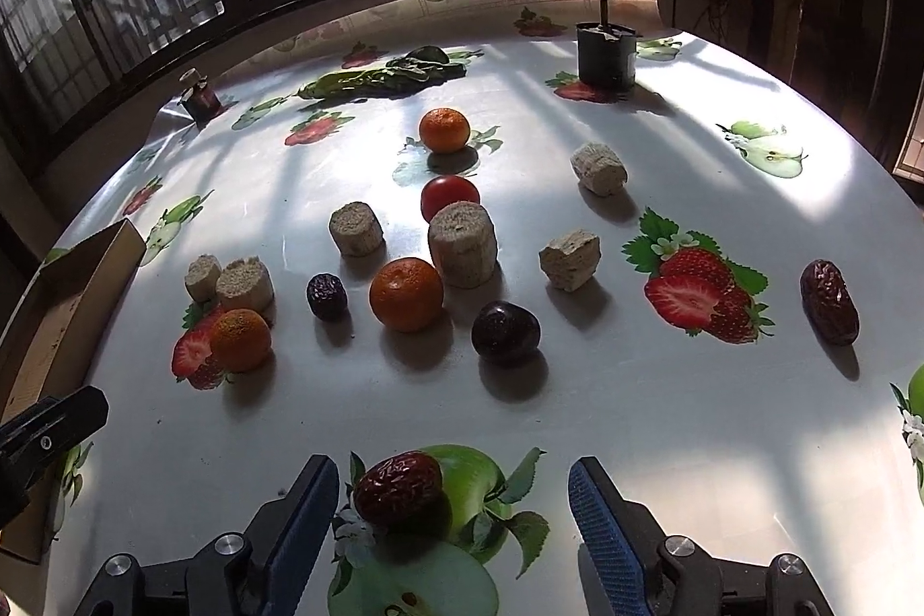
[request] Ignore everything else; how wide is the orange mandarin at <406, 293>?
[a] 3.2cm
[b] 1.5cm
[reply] a
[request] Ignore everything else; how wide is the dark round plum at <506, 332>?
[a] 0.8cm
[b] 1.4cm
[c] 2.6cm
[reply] c
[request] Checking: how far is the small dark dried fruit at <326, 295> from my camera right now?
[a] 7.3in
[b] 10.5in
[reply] a
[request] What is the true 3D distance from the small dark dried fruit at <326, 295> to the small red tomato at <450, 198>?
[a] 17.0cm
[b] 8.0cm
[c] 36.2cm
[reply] b
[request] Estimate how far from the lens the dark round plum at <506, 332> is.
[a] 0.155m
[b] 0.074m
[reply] a
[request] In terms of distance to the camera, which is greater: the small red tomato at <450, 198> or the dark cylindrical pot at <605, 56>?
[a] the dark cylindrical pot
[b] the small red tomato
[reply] a
